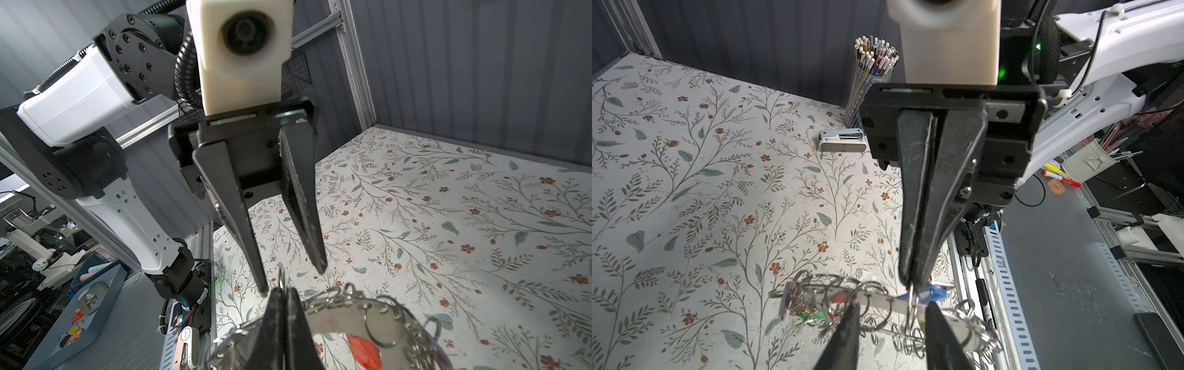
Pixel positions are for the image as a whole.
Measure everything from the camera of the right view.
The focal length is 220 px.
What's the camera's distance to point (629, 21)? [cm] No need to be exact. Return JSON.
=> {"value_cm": 49}
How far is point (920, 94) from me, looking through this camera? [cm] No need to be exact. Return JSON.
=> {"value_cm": 13}
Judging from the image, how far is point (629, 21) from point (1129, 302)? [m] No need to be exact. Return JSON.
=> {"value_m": 1.27}
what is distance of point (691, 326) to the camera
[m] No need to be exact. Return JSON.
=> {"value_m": 0.28}
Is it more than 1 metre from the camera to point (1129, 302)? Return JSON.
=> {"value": false}
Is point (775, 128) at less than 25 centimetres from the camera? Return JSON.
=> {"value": false}
